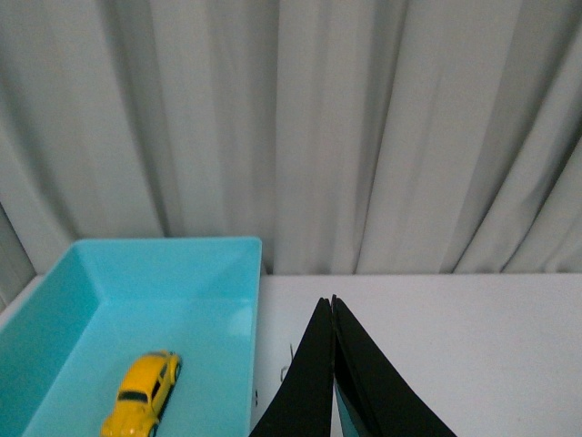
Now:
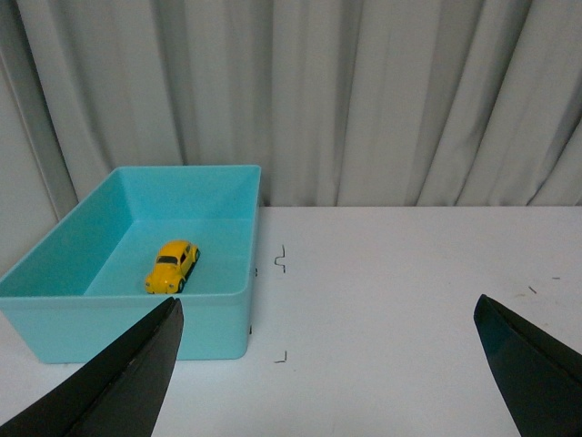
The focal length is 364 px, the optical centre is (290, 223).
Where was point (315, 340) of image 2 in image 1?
hidden
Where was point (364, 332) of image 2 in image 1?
hidden
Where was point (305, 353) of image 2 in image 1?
hidden
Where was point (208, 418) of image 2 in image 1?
out of view
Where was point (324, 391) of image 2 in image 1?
out of view
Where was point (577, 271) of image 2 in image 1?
out of view
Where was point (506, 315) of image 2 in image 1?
on the gripper
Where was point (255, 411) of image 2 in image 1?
out of view
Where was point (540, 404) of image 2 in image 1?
on the gripper
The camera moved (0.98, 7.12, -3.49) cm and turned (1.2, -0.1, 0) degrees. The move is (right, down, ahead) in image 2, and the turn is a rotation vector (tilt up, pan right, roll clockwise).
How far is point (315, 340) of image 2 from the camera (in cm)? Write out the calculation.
Match in image 1: hidden, so can't triangulate
Depth by eye ≈ 42.2 cm
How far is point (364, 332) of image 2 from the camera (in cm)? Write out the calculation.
Match in image 1: hidden, so can't triangulate
Depth by eye ≈ 43.3 cm
